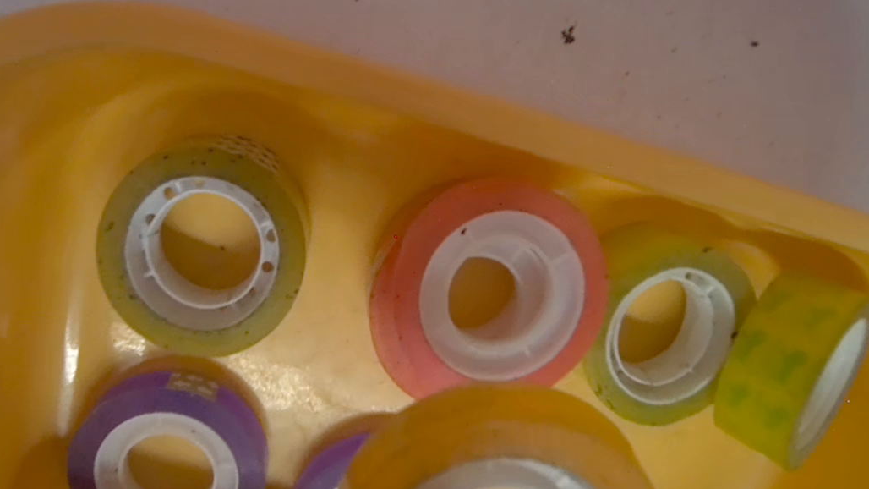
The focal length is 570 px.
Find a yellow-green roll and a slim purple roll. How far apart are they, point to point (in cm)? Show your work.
Yellow-green roll: at (193, 319), depth ≈ 14.0 cm
Slim purple roll: at (153, 400), depth ≈ 15.3 cm
Offset in the image plane ≈ 2.7 cm
Depth offset = 15.3 - 14.0 = 1.3 cm
Total distance = sqrt(offset in the image plane^2 + depth offset^2) = sqrt(2.7^2 + 1.3^2) = 3.0 cm
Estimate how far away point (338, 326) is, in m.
0.160
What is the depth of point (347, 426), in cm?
16.9
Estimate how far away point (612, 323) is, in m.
0.146
